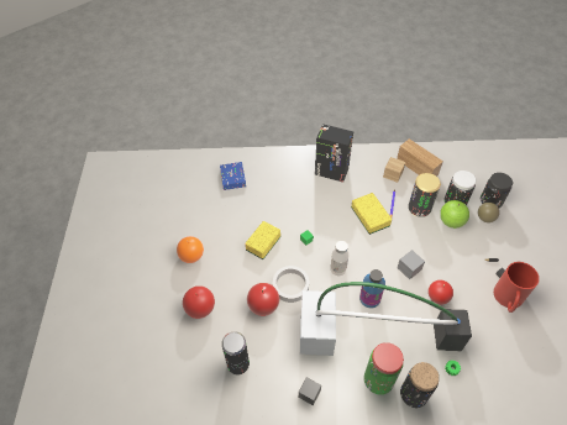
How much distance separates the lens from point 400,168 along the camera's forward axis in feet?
5.02

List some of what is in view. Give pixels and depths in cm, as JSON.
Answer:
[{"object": "bottle", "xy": [340, 258], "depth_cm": 131.1}, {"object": "jar", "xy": [497, 189], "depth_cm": 143.1}, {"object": "block", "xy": [410, 265], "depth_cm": 134.3}]

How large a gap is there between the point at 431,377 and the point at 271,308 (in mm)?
395

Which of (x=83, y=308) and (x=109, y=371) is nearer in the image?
(x=109, y=371)

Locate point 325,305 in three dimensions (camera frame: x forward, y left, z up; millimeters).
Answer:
(1218, -97, -216)

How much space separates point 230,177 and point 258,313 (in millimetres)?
456

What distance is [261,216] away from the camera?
149.2 centimetres

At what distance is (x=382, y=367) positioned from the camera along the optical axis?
1.09m

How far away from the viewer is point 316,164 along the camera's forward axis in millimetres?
1542

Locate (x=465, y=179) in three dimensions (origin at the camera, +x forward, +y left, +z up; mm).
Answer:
(1425, -493, 89)

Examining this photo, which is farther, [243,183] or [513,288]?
[243,183]

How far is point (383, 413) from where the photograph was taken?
3.853 ft

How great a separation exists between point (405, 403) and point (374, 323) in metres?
0.20

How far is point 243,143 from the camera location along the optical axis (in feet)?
9.54

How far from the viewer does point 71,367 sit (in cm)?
123.9

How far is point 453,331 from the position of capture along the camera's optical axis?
1186 mm

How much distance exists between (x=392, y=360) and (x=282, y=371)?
0.27m
